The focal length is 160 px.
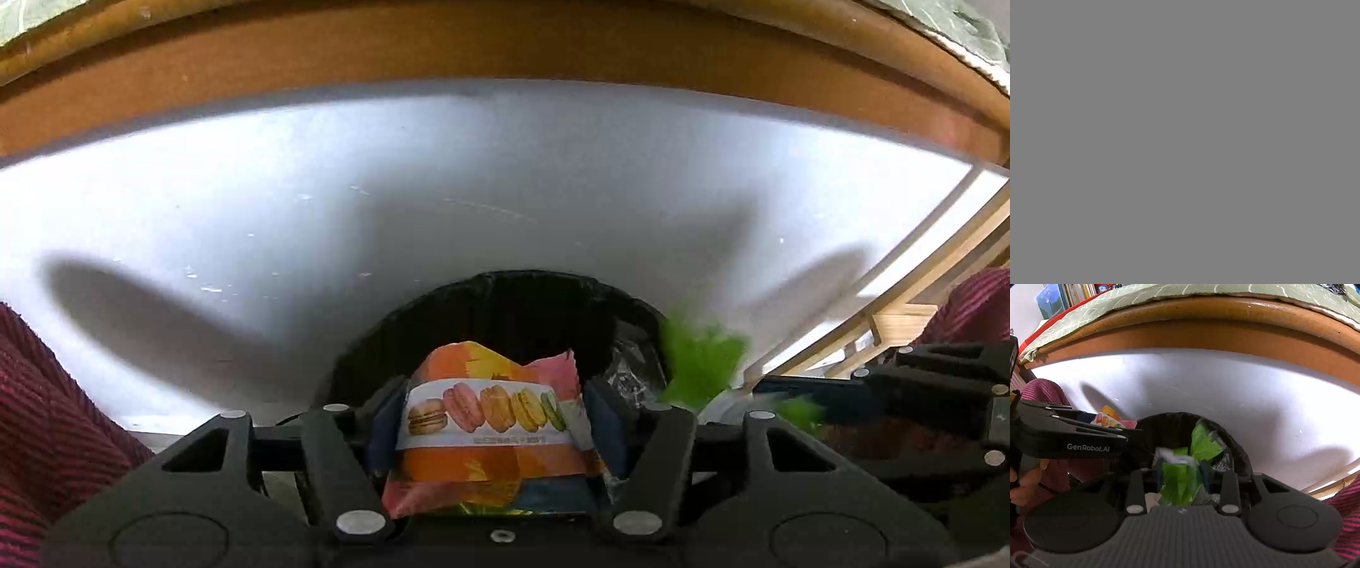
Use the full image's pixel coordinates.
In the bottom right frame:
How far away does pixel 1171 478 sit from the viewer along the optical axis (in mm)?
122

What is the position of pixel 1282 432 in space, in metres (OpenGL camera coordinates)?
(0.189, -0.017, -0.267)

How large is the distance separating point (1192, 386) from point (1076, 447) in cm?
21.5

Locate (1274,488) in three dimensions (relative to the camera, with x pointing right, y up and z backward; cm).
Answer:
(4.8, -3.4, -7.0)

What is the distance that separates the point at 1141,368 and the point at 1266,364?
21.0cm

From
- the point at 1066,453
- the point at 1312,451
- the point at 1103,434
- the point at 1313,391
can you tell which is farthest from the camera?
the point at 1312,451

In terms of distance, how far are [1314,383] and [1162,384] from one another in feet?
0.84

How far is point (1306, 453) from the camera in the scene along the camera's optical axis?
0.917 feet

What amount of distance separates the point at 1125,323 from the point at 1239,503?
209 mm

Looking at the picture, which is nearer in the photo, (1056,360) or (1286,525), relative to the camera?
(1286,525)

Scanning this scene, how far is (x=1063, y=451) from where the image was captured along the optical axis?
0.08m

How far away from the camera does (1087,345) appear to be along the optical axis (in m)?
0.24

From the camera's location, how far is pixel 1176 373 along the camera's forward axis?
10.24 inches

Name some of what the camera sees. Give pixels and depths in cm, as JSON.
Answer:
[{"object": "crumpled green wrapper", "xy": [1180, 478], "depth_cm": 12.2}, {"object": "macaron wrapper", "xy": [1106, 419], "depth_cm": 17.8}, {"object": "green quilt", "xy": [1162, 291], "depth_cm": 12.5}]

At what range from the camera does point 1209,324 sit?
141mm

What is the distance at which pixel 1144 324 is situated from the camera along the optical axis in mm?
166

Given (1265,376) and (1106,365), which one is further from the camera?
(1106,365)

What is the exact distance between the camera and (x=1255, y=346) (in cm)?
14.4
